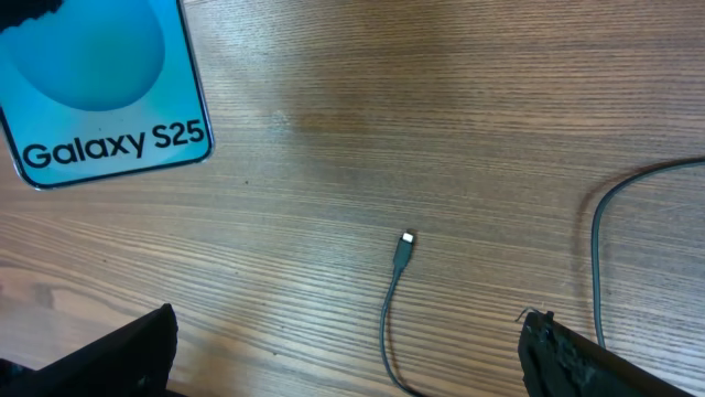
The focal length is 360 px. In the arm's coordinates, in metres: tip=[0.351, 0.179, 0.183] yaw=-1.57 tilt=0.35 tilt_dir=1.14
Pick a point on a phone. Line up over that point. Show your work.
Phone: at (104, 110)
Going straight down, the gripper lands at: (431, 175)
Gap right in the image ≈ -0.105 m
Gap up in the image ≈ 0.054 m
Image right, in the arm's axes = (cos(yaw), sin(yaw)) = (cos(-1.57), sin(-1.57)) = (0.001, -1.000)
Image up, in the arm's axes = (-sin(yaw), cos(yaw)) = (1.000, 0.001)
Move = gap right · image right + gap up · image up = -0.105 · (0.001, -1.000) + 0.054 · (1.000, 0.001) = (0.054, 0.105) m
Goal = tip + move = (0.351, 0.179) + (0.054, 0.105) = (0.405, 0.284) m
Length of the move = √(0.054² + 0.105²) = 0.118 m
Lined up already (within 0.02 m)? 0.118 ≥ 0.02, so no
